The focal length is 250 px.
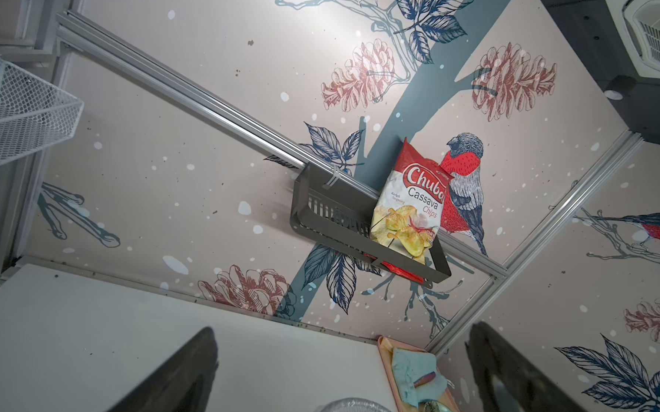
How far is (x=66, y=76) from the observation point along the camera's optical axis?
0.400 m

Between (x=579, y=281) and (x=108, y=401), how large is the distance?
3.592ft

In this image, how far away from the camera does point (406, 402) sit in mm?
705

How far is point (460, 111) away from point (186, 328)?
77.3 cm

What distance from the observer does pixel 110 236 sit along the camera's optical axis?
1.762ft

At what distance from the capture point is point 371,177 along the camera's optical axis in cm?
61.5

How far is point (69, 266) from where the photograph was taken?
0.531 metres

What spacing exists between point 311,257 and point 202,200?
29.8 cm

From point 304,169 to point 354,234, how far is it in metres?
0.154

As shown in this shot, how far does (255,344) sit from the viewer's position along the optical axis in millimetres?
611

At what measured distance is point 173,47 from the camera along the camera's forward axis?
16.14 inches

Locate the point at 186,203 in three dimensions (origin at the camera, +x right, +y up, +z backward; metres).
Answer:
(-0.303, 0.006, -0.543)

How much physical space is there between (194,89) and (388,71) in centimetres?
37.0

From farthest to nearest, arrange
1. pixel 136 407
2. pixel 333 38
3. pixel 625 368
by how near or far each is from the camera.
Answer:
pixel 625 368 → pixel 333 38 → pixel 136 407

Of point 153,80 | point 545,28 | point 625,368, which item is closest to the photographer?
point 153,80

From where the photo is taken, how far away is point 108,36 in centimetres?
37.3

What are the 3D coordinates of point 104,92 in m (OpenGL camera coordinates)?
(-0.373, 0.178, -0.421)

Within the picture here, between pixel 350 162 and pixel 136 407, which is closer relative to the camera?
pixel 136 407

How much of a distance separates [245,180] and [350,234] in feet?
0.853

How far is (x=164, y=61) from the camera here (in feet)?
1.361

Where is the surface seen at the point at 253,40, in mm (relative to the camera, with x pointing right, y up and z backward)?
(-133, 273, -431)

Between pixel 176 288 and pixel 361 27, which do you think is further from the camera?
pixel 176 288
